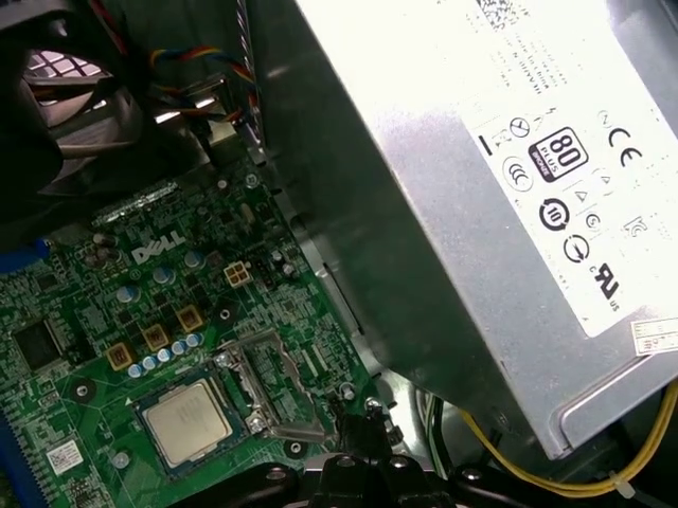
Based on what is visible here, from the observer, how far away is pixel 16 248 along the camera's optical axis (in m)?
0.157

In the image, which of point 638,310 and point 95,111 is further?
point 95,111

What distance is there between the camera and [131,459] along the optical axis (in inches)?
7.83

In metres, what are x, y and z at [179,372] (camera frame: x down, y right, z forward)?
(0.056, -0.079, 0.205)

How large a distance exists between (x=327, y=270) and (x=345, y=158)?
0.128m

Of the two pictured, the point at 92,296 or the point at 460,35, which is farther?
the point at 92,296

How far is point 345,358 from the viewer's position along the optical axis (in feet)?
0.716

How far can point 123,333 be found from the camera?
206mm

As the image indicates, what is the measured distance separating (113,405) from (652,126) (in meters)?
0.232

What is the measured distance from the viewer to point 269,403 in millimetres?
209

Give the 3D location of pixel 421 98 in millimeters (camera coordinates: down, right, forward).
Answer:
(-33, 17, 85)

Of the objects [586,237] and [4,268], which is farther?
[4,268]

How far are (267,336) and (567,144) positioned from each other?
16.5cm

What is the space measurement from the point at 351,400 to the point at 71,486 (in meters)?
0.138

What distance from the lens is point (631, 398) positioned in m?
0.082

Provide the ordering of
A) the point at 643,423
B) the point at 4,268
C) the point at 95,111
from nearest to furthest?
the point at 95,111 → the point at 4,268 → the point at 643,423

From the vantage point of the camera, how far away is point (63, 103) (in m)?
0.130

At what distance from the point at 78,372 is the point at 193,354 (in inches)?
2.14

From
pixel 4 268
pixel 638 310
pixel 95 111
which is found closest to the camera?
pixel 638 310

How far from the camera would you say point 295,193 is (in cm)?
20.9

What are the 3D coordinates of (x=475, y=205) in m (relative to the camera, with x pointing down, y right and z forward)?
(-0.011, 0.027, 0.084)

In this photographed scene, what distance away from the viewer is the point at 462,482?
0.101 metres

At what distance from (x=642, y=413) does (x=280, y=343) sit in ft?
0.656
